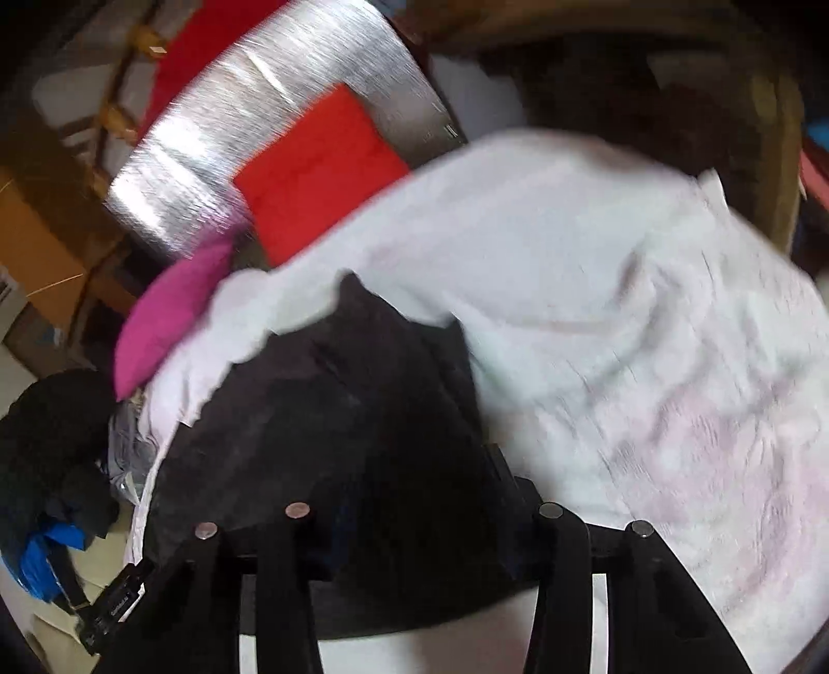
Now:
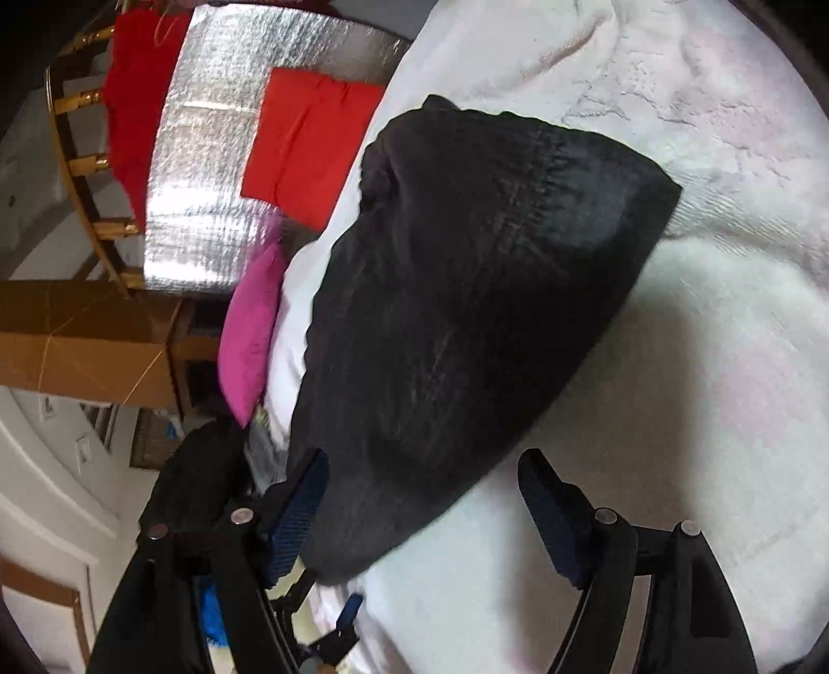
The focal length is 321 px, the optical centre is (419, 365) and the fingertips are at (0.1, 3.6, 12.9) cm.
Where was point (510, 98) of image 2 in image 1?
[494, 342]
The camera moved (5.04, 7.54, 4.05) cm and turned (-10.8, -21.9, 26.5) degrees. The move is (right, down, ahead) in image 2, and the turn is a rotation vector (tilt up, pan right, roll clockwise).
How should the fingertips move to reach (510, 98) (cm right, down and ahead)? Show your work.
Match in image 1: (494, 342)
Lens distortion: too large to triangulate
Estimated depth ≈ 15.1 cm
Right of the camera ≈ 6.0 cm
Down from the camera ≈ -17.8 cm
Offset = (right, down, depth) - fingertips = (6.0, -17.8, 15.1) - (0.1, 3.6, 12.9) = (5.9, -21.4, 2.2) cm
Would closing now pinch that exact spot? no
